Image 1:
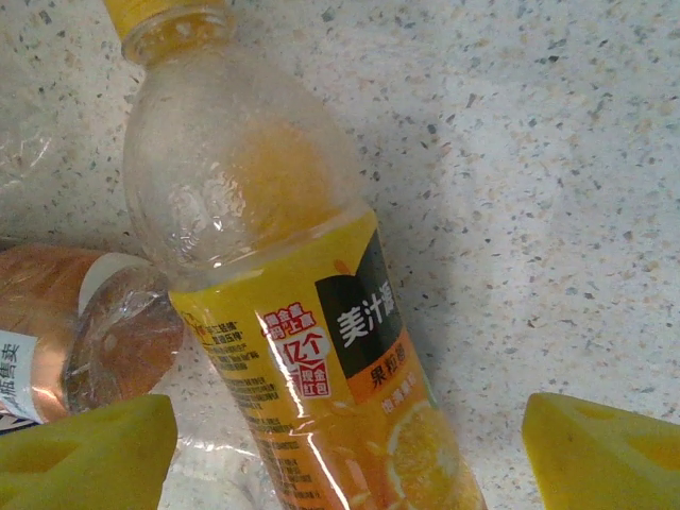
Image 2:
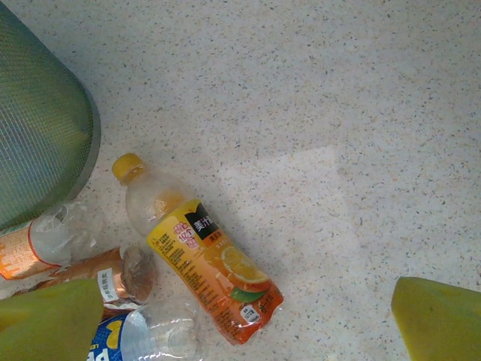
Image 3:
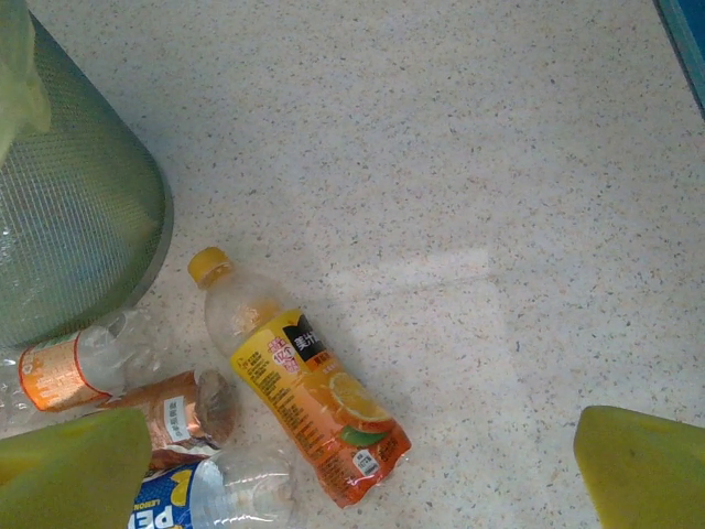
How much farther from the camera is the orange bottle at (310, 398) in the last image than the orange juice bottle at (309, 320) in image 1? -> 17.2 cm.
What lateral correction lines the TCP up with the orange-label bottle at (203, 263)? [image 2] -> Left by 3.4 cm.
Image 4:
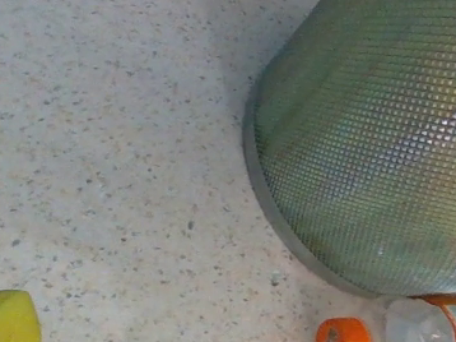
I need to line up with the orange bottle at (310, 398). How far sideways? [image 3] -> Left by 3.0 cm.
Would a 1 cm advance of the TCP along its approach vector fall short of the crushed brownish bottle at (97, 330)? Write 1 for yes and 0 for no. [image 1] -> 1
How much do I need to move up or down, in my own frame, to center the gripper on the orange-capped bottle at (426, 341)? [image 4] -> Down by 16.4 cm.
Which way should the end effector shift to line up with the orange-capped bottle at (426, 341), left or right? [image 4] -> Right.
